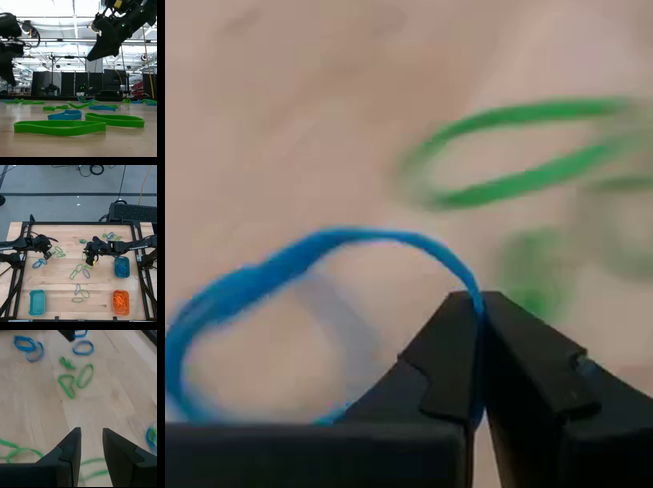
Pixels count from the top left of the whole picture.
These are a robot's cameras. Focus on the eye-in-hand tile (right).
From the lens, the point at [245, 184] is about 17.2cm away.
From the lens, the point at [362, 1] is about 18.3cm away.
From the lens, the point at [321, 245] is about 16.8cm away.
From the lens, the point at [327, 74] is about 17.8cm away.
From the lens, the point at [190, 212] is about 17.1cm away.
From the lens, the point at [405, 245] is about 16.7cm away.
